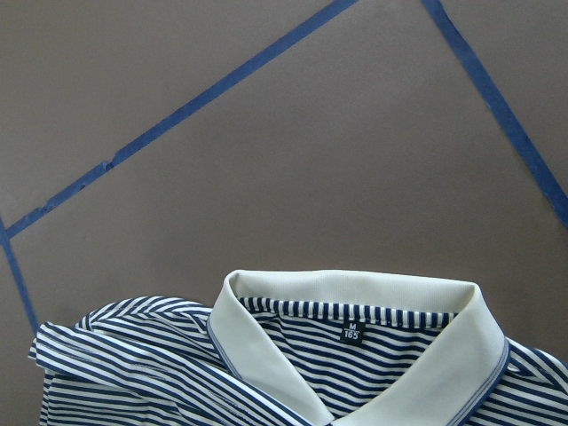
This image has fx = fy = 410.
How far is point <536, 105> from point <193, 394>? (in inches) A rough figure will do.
Just about 11 in.

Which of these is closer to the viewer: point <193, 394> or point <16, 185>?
The nearer one is point <193, 394>.

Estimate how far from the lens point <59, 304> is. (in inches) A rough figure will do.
Depth: 13 in.

